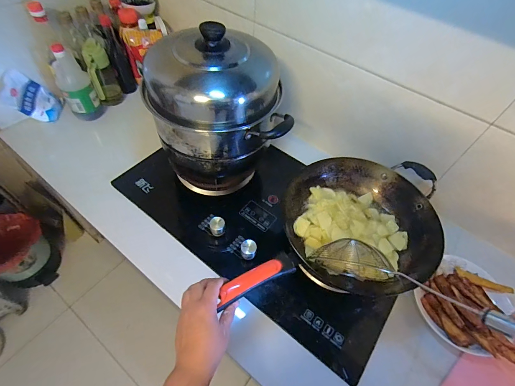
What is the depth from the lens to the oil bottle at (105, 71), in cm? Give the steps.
Edge pixels: (87, 38), (116, 105)
Actual size across the line of sight ≈ 22.3 cm
Apparent size = √((116 - 87)² + (105 - 38)²) = 73 px
Focal length ≈ 280 px
Depth = focal length × actual size / apparent size = 280 × 22.3 / 73 = 85.5 cm
